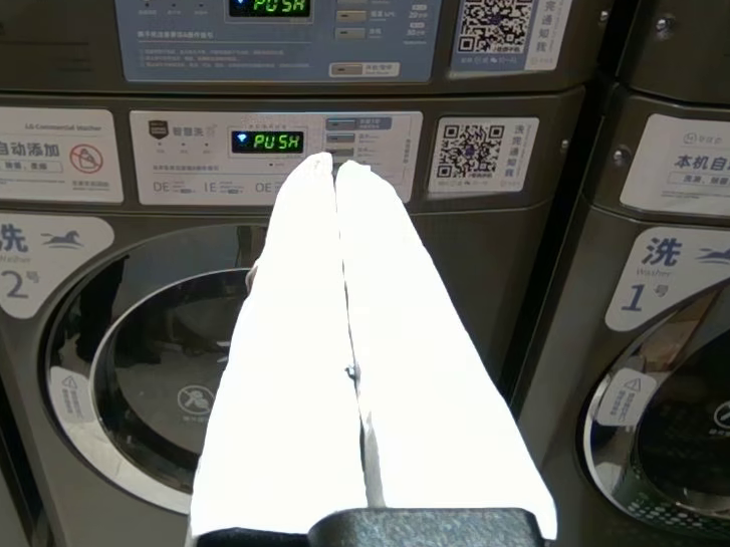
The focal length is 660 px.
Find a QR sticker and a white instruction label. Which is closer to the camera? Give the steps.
QR sticker: at (494, 14), depth ≈ 58.6 cm
White instruction label: at (717, 167), depth ≈ 65.0 cm
Depths: 58.6 < 65.0
Closer: QR sticker
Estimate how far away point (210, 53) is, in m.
0.590
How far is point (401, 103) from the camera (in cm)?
62.7
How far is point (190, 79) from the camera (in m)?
0.604
